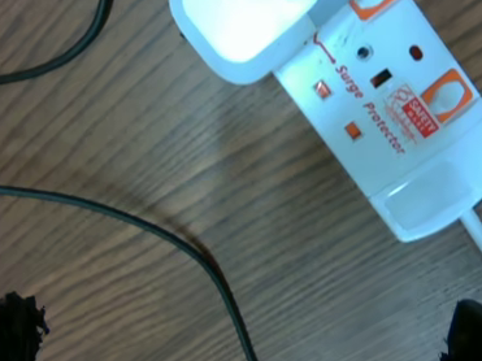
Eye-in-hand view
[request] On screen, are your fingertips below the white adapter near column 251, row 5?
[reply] Yes.
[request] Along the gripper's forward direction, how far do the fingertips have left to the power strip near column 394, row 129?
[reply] 10.3 centimeters ahead.
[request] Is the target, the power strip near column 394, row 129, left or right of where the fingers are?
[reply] It's right for the power strip near column 394, row 129.
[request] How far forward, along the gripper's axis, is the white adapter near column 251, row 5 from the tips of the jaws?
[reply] 9.1 centimeters in the pointing direction.
